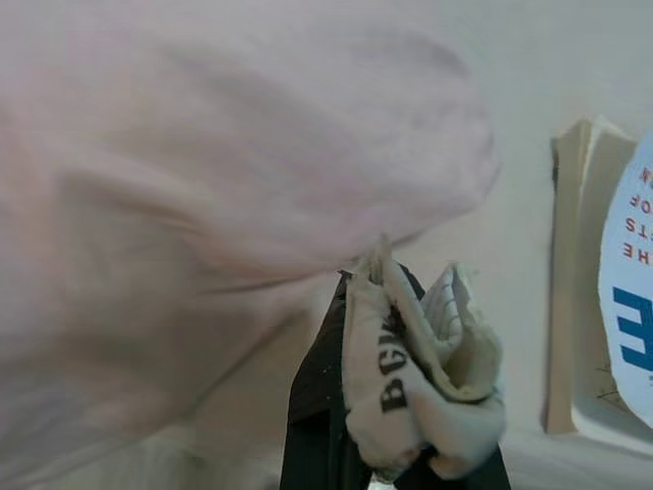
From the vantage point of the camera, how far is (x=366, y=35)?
0.428 ft

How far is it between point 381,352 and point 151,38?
0.087 m

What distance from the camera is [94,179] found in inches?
3.77

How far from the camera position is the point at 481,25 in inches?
12.27

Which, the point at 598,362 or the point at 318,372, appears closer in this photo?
the point at 318,372

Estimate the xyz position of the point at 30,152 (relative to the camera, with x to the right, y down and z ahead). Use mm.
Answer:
(-65, -20, 89)

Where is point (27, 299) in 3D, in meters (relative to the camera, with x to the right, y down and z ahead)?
(-0.073, 0.014, 0.099)

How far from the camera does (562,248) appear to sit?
237mm

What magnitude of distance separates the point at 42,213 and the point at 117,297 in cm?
3.1

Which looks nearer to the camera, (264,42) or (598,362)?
(264,42)

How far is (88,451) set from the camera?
6.18 inches

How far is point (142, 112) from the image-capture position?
0.319ft

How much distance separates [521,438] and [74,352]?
0.654 feet

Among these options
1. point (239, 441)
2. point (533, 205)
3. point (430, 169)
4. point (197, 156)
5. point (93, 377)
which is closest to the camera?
point (197, 156)

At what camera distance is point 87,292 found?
107 mm

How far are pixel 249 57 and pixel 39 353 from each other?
0.095m

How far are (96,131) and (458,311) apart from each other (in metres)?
0.086

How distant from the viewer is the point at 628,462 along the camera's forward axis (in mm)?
199

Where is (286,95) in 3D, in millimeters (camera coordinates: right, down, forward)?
(-12, -41, 114)

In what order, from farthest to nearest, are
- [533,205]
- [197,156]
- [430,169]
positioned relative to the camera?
[533,205]
[430,169]
[197,156]

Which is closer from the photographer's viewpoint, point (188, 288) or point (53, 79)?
point (53, 79)

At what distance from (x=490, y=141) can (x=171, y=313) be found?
0.142 metres

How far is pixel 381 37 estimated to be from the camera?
0.441 feet
